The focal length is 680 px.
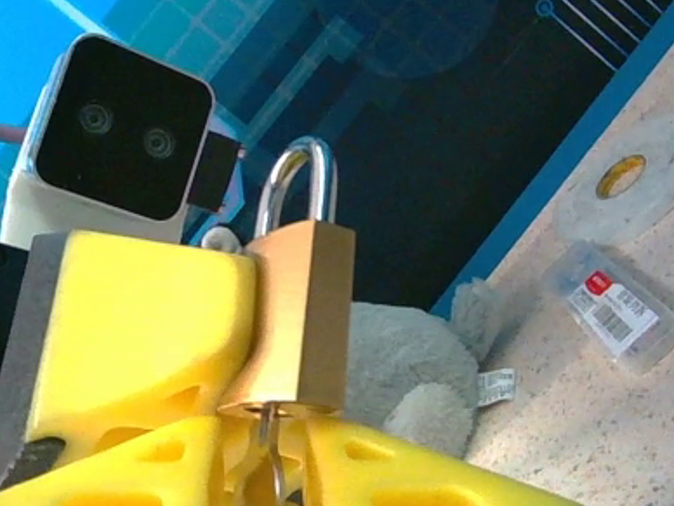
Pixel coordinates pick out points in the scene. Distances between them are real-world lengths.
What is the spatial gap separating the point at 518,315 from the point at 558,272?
0.053m

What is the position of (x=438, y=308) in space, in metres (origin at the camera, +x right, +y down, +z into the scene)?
(0.096, 0.052, 0.679)

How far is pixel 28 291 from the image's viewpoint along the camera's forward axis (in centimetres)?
12.2

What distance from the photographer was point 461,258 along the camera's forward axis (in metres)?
0.689

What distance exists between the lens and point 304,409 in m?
0.087

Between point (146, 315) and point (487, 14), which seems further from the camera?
point (487, 14)

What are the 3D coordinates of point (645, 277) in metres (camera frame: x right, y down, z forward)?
(0.188, 0.014, 0.444)

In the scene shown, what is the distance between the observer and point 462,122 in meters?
0.669

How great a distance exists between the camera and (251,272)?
97 millimetres

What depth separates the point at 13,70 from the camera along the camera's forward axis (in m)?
0.571

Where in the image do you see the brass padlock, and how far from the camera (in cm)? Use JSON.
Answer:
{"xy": [303, 289], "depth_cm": 8.8}

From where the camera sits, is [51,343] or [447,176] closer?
[51,343]

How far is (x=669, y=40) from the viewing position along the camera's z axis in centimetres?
64.7

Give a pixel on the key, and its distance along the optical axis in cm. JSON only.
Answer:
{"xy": [254, 480], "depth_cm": 10.3}

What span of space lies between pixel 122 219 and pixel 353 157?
0.490m

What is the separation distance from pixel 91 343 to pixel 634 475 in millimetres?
326

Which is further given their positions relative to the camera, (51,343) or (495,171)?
(495,171)

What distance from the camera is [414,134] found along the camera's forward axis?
0.661 m
